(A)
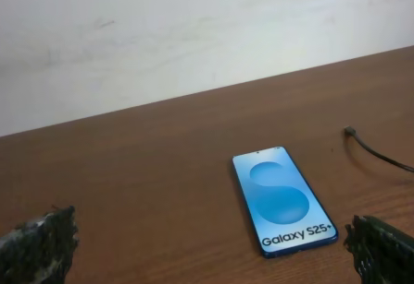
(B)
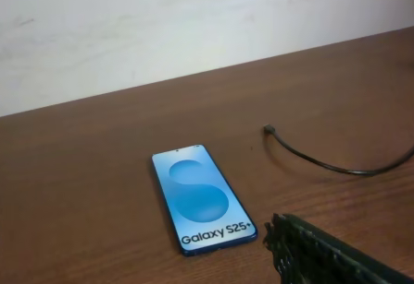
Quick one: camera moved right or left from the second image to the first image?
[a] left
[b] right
a

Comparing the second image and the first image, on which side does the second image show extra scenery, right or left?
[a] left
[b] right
b

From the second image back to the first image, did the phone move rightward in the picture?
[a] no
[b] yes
b

